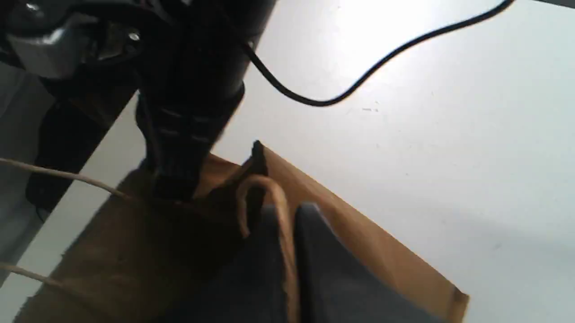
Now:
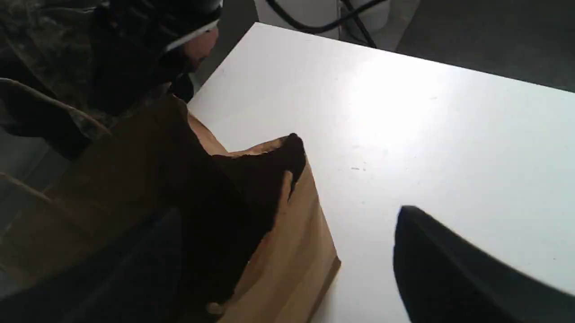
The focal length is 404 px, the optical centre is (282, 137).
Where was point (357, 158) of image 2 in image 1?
[368, 97]
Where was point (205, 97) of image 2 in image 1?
hidden
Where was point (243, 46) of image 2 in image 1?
out of view
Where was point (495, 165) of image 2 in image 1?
[519, 98]
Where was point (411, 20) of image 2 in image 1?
out of view
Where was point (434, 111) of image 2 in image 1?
[451, 40]
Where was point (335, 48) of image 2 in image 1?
out of view
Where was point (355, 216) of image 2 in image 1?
[370, 161]
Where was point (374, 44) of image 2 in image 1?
out of view
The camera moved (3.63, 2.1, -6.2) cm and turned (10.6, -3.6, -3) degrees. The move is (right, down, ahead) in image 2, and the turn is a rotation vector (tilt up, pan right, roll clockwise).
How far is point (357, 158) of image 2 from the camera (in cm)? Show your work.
Same point in image 1: (368, 97)
Lens distortion: small
With the camera's turn undone = (368, 97) rotated by (-10.6, 3.6, 3) degrees = (395, 177)
Parallax in x = 395 − 357 = 38 px
Pixels from centre = 395 − 282 = 113 px
Depth = (focal length × move right − pixels from centre × move ahead) ÷ parallax = (404 × 3.63 − 113 × (-6.2)) ÷ 38 = (1466.52 − (-700.6)) ÷ 38 = 2167.12 ÷ 38 = 57.0 cm
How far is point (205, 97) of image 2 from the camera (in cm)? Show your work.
Same point in image 1: hidden, so can't triangulate
Estimated depth ≈ 69.6 cm
